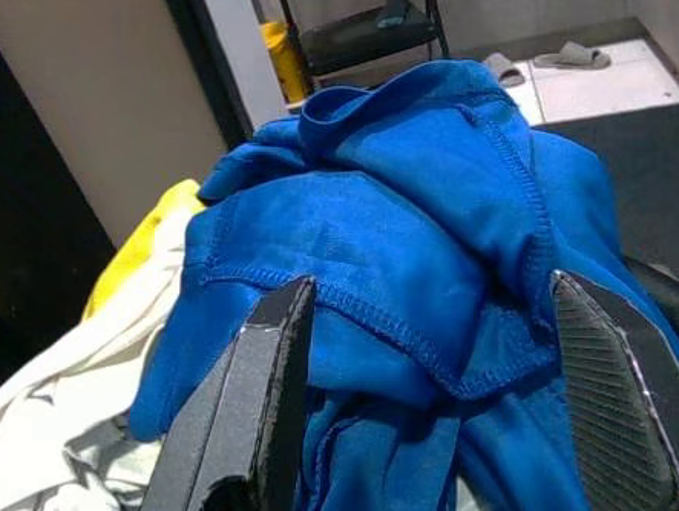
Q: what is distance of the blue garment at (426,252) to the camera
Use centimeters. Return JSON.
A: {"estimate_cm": 20}
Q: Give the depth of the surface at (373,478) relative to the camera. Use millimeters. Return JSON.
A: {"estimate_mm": 188}
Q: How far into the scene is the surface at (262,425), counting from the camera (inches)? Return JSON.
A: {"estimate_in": 3}
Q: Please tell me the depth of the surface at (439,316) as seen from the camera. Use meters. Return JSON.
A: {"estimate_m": 0.19}
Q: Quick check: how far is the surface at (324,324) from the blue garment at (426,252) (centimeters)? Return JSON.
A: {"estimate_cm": 4}
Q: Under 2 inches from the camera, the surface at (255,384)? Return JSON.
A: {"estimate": false}
